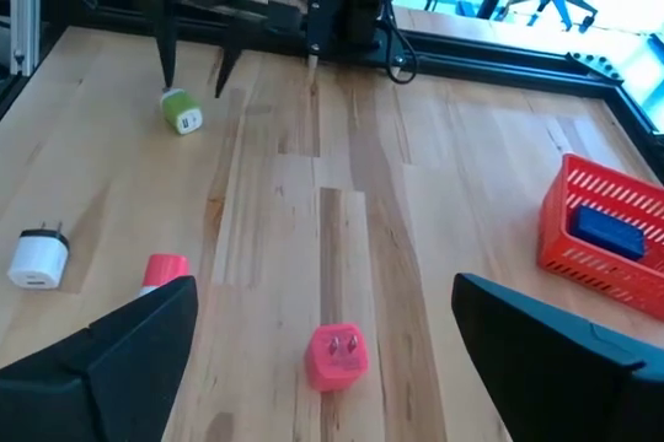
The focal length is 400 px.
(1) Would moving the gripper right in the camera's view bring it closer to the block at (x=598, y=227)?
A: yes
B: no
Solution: A
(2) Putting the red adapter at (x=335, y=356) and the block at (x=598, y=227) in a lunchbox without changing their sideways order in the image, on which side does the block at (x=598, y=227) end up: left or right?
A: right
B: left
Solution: A
